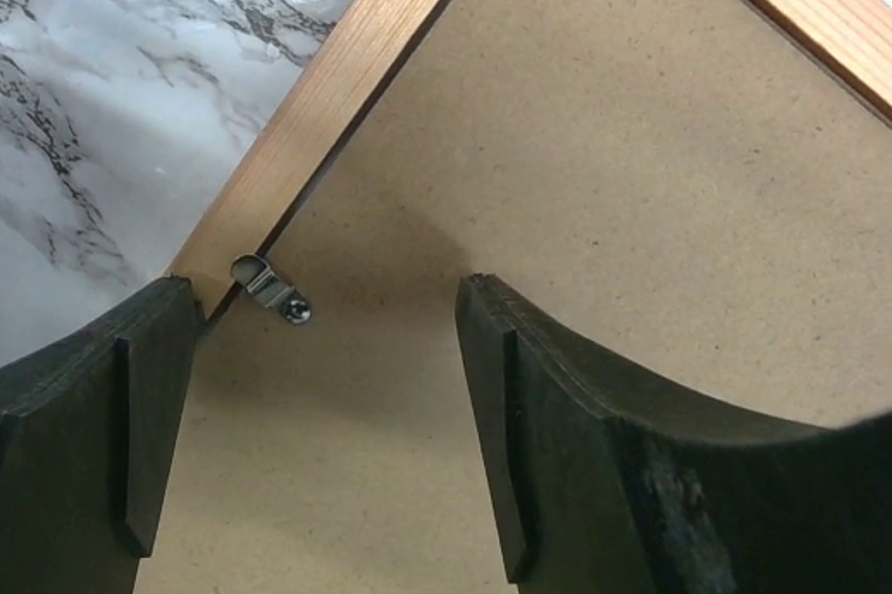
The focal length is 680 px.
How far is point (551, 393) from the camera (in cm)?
8.7
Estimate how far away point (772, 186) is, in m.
0.154
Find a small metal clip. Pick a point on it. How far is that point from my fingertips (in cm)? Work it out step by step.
Where the fingertips would meet: pixel (326, 293), depth ≈ 14.9 cm
Small metal clip: pixel (267, 286), depth ≈ 15.6 cm
Ahead = object depth - fingertip depth = 15.6 - 14.9 = 0.7 cm
Right of the fingertips ≈ -1.4 cm
Down from the fingertips ≈ 0.0 cm
Straight-line distance = √(ahead² + right² + down²) = √(0.7² + (-1.4)² + 0.0²) = 1.6 cm
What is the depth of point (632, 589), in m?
0.067
